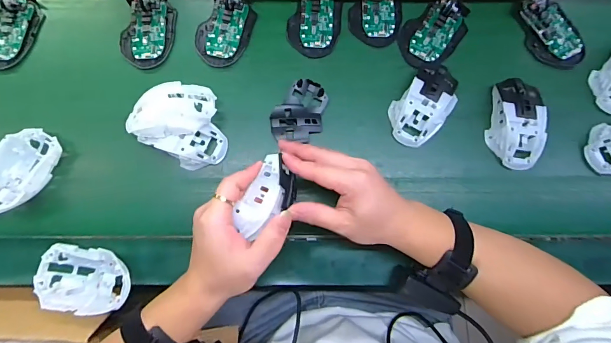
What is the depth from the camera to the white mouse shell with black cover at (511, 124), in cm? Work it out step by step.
Opposite edges: (516, 78), (516, 170)
Actual size across the view ≈ 11.7 cm
Size in pixels = 170 - 78 = 92 px
Focal length ≈ 360 px
Distance from the camera = focal length * actual size / size in pixels = 360 * 11.7 / 92 = 45.8 cm
